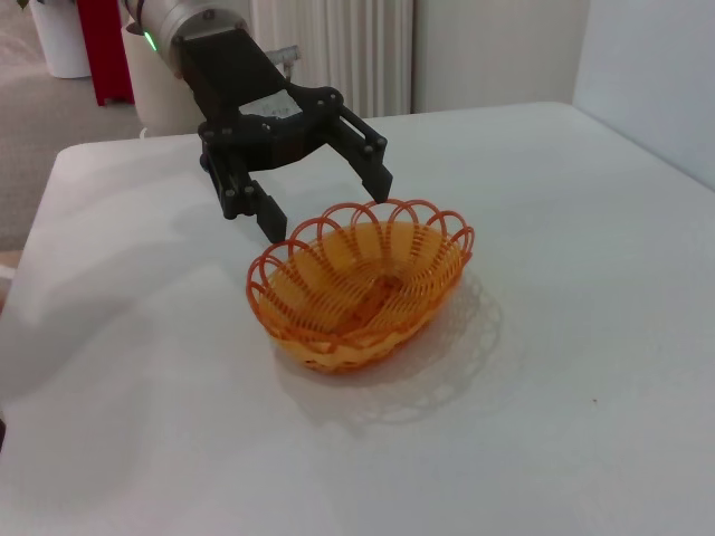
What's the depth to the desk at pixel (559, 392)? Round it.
15 inches
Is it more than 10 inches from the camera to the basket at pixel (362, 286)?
yes
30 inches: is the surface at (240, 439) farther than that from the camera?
no
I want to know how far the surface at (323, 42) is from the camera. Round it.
72 inches
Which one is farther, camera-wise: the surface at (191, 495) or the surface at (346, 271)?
the surface at (346, 271)
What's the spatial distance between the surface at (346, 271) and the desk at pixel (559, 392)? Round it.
7 inches
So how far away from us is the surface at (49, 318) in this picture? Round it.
18 inches
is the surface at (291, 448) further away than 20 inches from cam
no
